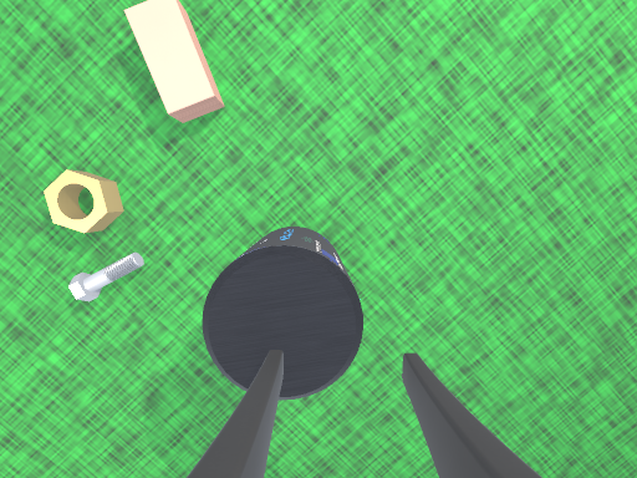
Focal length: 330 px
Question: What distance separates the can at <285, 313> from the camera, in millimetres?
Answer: Around 145 mm

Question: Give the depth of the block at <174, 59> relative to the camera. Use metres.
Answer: Around 0.209 m

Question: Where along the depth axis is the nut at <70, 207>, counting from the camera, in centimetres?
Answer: Around 23.5 cm

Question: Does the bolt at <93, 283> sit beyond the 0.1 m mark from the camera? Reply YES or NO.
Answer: YES

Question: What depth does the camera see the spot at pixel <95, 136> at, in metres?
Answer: Around 0.239 m

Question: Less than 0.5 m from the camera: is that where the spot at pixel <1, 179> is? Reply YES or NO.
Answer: YES

